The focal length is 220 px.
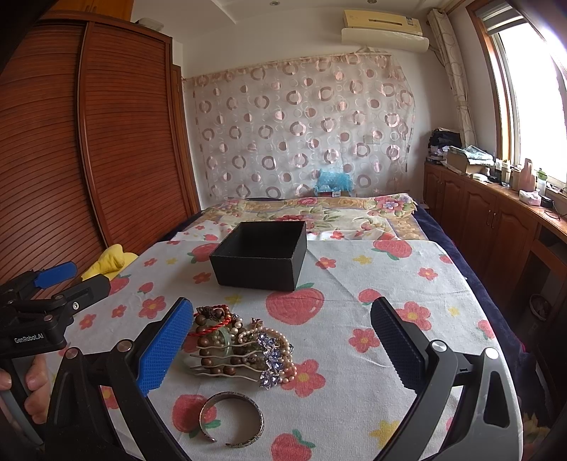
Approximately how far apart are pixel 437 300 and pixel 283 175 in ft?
6.757

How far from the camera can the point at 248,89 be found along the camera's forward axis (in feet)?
5.888

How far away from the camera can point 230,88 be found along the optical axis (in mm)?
1800

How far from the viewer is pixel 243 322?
0.872 feet

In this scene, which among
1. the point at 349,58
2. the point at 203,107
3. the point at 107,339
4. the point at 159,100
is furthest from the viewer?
the point at 203,107

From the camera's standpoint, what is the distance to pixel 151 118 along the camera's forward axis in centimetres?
96.3

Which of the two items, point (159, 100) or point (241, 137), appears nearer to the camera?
point (159, 100)

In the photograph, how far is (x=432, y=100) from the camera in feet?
4.803

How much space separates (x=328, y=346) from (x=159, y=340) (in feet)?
0.639

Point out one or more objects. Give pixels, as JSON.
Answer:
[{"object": "silver cuff bracelet", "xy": [231, 418]}]

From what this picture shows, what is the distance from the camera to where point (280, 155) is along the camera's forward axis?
2061mm

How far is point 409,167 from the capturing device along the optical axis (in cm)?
184.2

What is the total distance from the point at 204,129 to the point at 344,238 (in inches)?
76.10

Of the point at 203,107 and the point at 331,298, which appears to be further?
the point at 203,107

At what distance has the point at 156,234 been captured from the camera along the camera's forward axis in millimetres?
1102

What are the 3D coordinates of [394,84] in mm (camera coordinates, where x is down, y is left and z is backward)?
(-1483, -1076, -1498)

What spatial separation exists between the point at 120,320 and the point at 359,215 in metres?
1.233

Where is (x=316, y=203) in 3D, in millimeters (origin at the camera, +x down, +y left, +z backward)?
(-244, -233, -1453)
